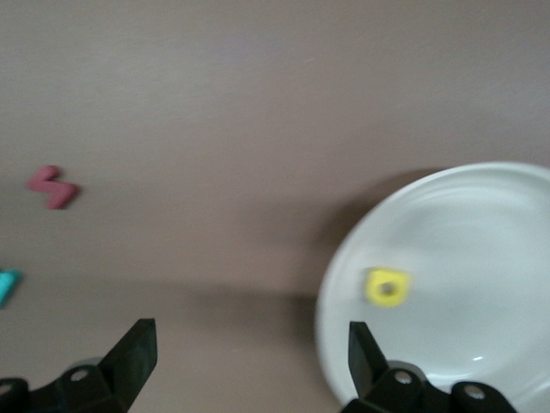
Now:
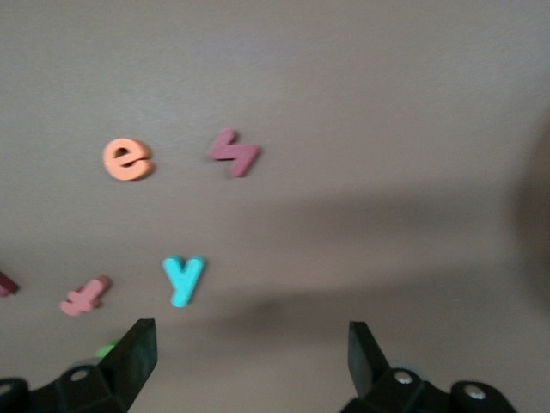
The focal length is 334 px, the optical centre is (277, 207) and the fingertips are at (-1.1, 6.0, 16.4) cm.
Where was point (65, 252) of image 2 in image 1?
out of view
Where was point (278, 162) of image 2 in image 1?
[92, 202]
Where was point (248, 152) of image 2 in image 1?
[65, 190]
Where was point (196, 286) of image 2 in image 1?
[7, 295]
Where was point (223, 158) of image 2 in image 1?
[39, 192]
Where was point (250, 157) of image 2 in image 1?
[66, 194]
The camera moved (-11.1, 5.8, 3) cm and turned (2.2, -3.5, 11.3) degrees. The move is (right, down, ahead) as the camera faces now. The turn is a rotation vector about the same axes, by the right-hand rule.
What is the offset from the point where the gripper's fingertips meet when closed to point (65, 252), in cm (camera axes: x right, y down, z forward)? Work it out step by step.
In image 1: out of view, so can't triangulate
Depth by eye ≈ 22.1 cm
Right of the camera ≈ -14.2 cm
Down from the camera ≈ 3.0 cm
Offset = (right, down, depth) - fingertips = (-14.2, 3.0, 22.1) - (-1.1, 6.0, 16.4) = (-13.1, -3.0, 5.7) cm
Between the fingers? no
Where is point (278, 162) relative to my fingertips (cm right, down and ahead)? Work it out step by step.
In image 1: (92, 202)
Lens distortion: small
Corrected for the turn = (92, 202) rotated by (-2.2, 3.5, -11.3) degrees = (121, 248)
Parallax in x = 121 - 278 = -157 px
Pixels from centre = 121 - 277 = -156 px
Depth = (focal length × move right - pixels from centre × move ahead) / parallax = (334 × (-11.1) - (-156) × 3) / (-157) = (-3707.4 - (-468)) / (-157) = -3239.4 / (-157) = 20.6 cm
Right of the camera = (x - centre x) × depth / focal length = (278 - 277) × 20.6 / 334 = 0.1 cm
Down from the camera = (y - centre y) × depth / focal length = (162 - 207) × 20.6 / 334 = -2.8 cm
Offset = (right, down, depth) - fingertips = (0.1, -2.8, 20.6) - (-1.1, 6.0, 16.4) = (1.2, -8.8, 4.2) cm
Between the fingers? no
